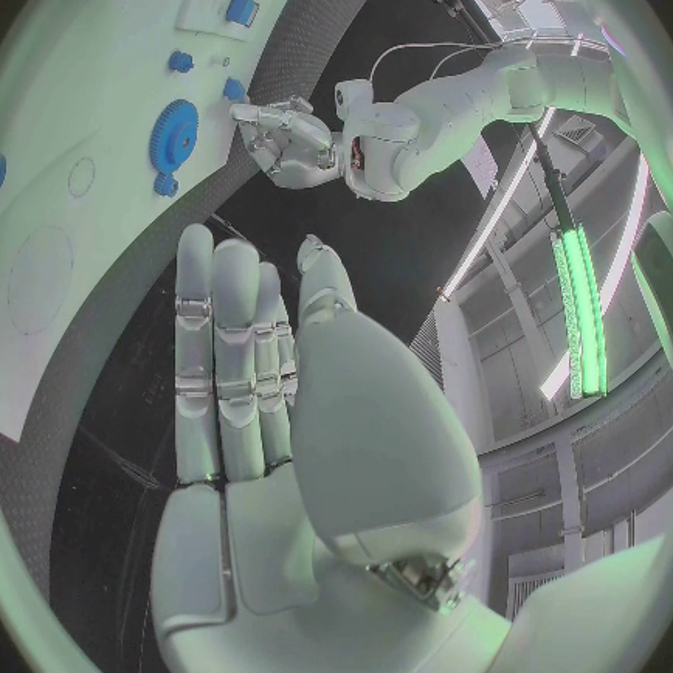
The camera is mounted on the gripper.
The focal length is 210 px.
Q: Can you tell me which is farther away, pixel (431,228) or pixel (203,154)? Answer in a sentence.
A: I'd go with pixel (431,228).
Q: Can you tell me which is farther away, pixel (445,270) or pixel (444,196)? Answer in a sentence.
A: I'd go with pixel (445,270).
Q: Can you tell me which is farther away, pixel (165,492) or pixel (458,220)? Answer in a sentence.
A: I'd go with pixel (458,220).
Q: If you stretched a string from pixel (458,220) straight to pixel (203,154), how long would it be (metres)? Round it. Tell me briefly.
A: Just about 1.22m.
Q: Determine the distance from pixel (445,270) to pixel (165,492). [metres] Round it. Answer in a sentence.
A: The distance is about 1.55m.
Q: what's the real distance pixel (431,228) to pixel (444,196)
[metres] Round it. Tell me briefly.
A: Approximately 0.16m.
